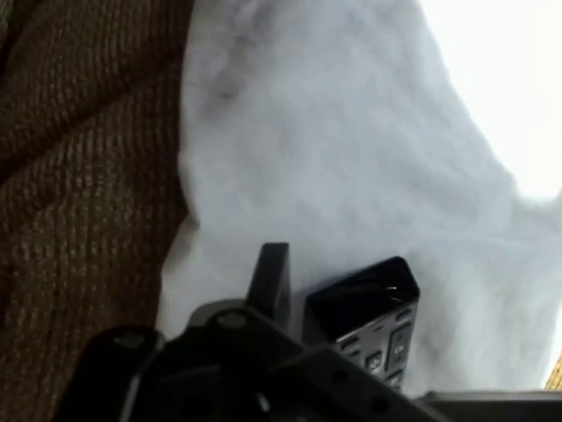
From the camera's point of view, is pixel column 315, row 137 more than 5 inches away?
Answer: Yes
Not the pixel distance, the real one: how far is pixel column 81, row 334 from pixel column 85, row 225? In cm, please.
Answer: About 3.7 centimetres
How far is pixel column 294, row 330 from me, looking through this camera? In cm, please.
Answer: About 20.5 centimetres
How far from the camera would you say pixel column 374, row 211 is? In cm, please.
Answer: About 21.0 centimetres
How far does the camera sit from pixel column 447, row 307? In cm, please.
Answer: About 22.5 centimetres
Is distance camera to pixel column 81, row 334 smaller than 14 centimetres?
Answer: No
